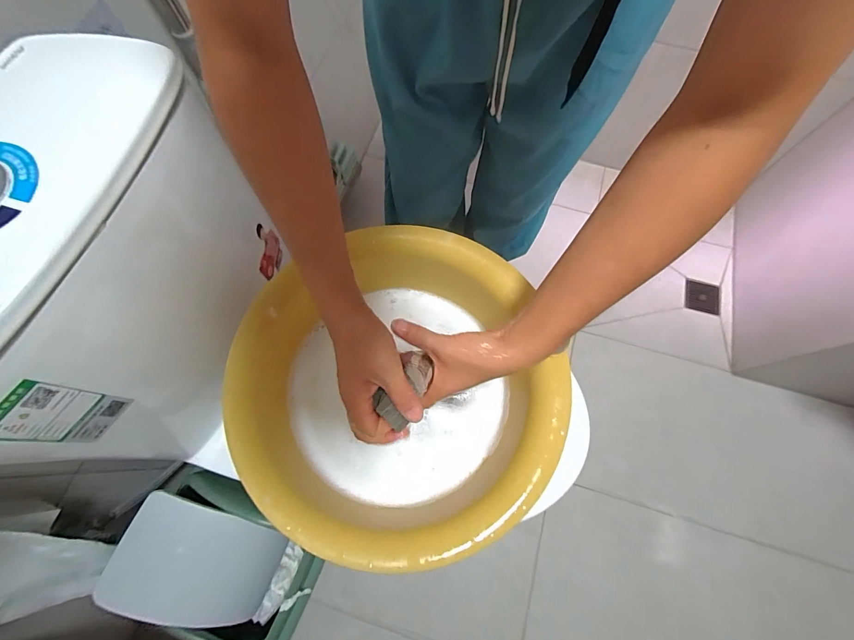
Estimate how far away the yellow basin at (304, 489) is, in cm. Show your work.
Edge pixels: (222, 397), (571, 397)
True span ~ 41.6 cm
Apparent span = 571 - 222 = 349 px
Focal length ~ 360 px
Distance from the camera = focal length * true span / apparent span = 360 * 41.6 / 349 = 42.9 cm
